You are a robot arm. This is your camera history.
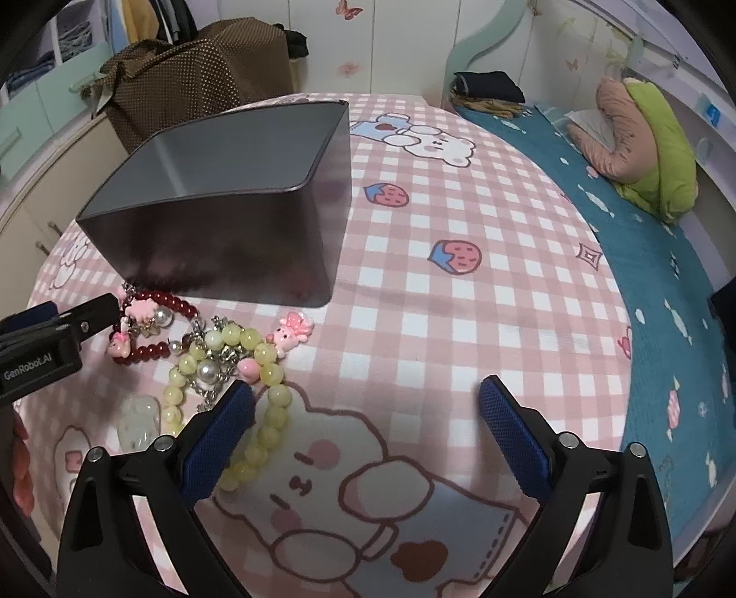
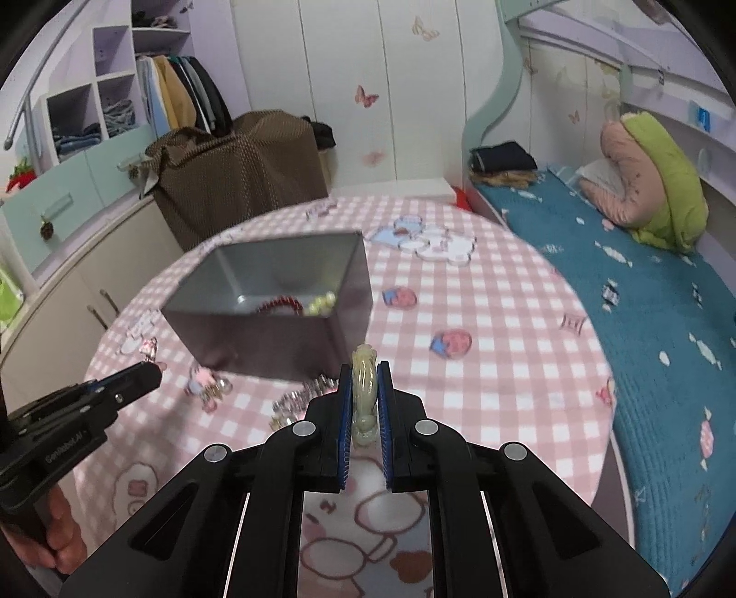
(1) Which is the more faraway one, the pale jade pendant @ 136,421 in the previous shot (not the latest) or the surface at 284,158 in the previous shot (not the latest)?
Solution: The surface at 284,158 in the previous shot (not the latest), it's more distant.
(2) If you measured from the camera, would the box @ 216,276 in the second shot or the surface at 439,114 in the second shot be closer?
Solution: The box @ 216,276 in the second shot is the nearer one.
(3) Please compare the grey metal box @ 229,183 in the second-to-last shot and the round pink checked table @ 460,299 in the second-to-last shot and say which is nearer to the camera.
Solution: The round pink checked table, I think.
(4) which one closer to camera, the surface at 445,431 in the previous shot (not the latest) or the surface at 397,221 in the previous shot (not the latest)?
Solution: It's the surface at 445,431 in the previous shot (not the latest).
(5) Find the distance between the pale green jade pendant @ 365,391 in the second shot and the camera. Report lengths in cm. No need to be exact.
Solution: Around 10 cm.
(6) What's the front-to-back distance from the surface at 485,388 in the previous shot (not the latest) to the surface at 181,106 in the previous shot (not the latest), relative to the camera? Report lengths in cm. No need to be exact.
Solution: About 44 cm.
